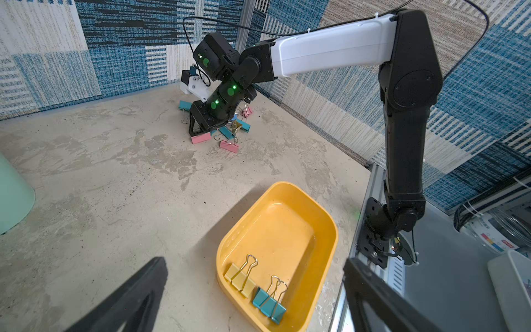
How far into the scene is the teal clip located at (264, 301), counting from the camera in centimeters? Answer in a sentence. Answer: The distance from the camera to the teal clip located at (264, 301) is 29.8 cm.
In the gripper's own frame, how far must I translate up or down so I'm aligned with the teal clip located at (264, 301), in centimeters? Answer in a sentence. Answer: The up/down offset of the teal clip located at (264, 301) from the tool axis, in the end effector's frame, is 23.5 cm down.
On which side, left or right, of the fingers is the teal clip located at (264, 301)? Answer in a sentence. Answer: To line up with the teal clip located at (264, 301), the gripper must shift right.
